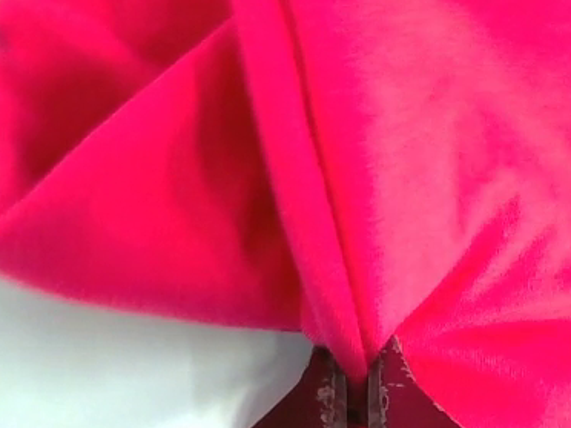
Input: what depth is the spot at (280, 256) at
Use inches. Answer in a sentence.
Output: From the lens, the spot at (280, 256) is about 5.0 inches away.
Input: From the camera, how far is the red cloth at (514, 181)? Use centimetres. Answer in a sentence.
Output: The z-distance from the camera to the red cloth at (514, 181) is 14.5 centimetres.
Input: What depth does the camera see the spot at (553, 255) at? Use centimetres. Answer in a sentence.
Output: In camera coordinates, the spot at (553, 255) has a depth of 15.2 centimetres.
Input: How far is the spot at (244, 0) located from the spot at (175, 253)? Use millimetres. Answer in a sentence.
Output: Measured point to point, the spot at (244, 0) and the spot at (175, 253) are 49 millimetres apart.
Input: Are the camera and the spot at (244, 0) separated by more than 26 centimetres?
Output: no
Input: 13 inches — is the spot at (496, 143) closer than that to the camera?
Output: yes
